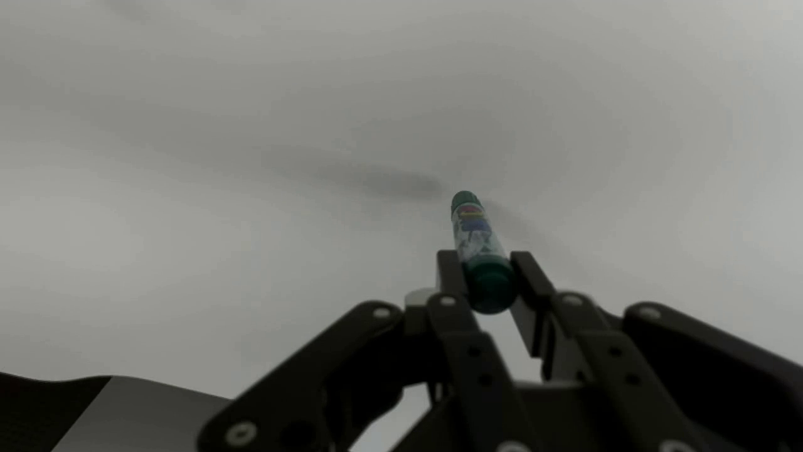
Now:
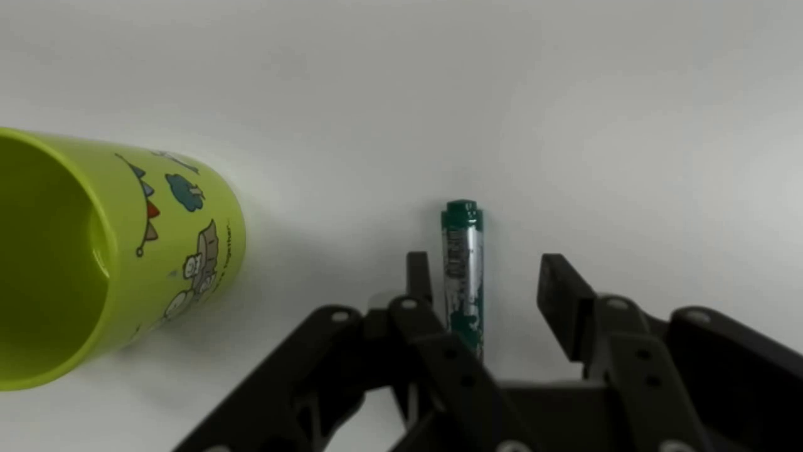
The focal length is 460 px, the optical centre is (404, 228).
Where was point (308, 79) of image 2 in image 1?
out of view
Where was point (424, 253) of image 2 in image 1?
on the gripper
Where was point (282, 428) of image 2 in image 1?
on the gripper
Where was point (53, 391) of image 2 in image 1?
out of view
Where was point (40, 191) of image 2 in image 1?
out of view
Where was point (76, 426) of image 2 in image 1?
[33, 38]
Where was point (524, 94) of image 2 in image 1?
out of view
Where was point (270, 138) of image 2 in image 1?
out of view
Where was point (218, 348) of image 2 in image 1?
out of view
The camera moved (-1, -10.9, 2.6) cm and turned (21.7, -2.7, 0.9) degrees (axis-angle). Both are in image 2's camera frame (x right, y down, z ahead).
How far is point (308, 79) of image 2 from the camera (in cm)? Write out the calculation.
In image 1: out of view, so can't triangulate
Depth ~ 22.5 cm
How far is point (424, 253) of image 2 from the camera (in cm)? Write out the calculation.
In image 1: it moves with the camera, so can't triangulate
Depth ~ 16.2 cm
